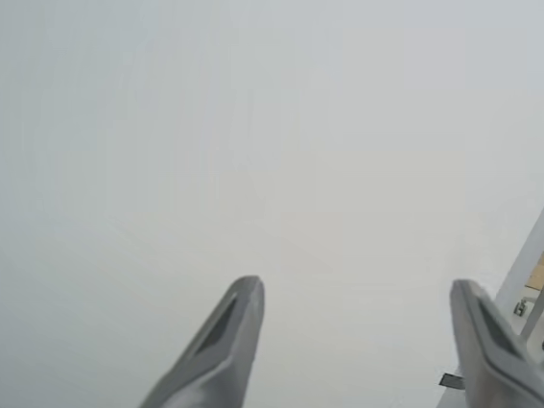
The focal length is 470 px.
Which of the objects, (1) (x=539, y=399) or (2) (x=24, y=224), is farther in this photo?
(2) (x=24, y=224)

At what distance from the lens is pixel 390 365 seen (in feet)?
1.892

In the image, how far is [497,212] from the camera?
20.79 inches

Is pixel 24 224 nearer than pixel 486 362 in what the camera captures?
No

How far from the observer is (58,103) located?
0.507 metres

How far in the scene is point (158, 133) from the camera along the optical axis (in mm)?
511

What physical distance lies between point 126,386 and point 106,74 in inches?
14.27

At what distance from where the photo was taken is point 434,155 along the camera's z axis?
511mm

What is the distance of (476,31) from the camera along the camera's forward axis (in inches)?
19.04

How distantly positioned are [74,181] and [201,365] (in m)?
0.489

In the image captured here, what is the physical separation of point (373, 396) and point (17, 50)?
0.554m

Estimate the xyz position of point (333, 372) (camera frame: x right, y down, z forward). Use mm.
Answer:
(76, 214, 580)

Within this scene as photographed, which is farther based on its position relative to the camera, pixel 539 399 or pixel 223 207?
pixel 223 207

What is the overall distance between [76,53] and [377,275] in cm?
38.9

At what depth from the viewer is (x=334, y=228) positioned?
0.533 m

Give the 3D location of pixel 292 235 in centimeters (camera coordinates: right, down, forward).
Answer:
(2.2, 3.7, 53.5)

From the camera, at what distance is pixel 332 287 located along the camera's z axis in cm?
55.0
